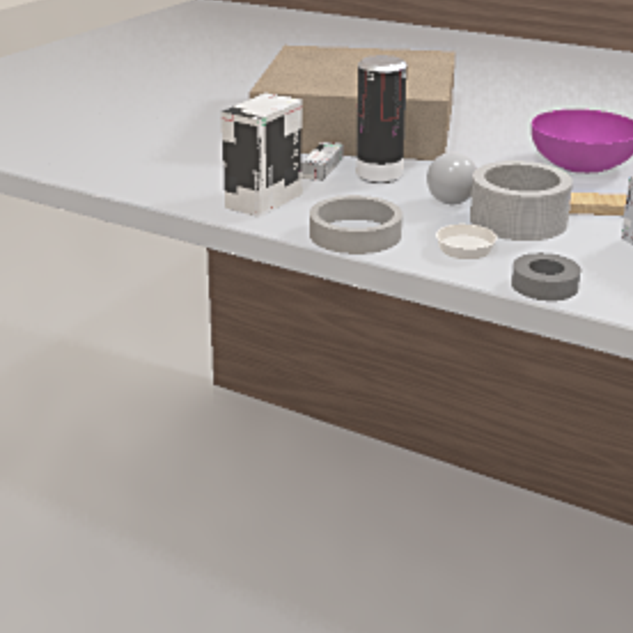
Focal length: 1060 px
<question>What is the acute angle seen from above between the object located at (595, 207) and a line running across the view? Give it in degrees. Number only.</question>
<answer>7</answer>
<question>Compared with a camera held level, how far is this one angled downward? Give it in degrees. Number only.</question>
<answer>29</answer>
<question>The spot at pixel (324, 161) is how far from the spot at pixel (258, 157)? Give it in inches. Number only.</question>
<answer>6</answer>
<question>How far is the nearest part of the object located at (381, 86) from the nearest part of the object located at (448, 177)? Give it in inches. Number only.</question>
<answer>2</answer>
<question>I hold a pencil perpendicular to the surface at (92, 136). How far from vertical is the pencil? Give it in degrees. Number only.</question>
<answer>0</answer>
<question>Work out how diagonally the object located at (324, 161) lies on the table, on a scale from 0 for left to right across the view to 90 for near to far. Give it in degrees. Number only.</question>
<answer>71</answer>
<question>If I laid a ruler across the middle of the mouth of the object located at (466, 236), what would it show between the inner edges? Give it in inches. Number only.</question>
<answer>2</answer>
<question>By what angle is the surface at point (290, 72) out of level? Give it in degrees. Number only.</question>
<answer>0</answer>
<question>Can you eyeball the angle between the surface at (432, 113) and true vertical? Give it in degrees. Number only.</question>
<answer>1</answer>
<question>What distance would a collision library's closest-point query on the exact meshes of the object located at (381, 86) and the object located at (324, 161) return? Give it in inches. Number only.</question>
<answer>1</answer>
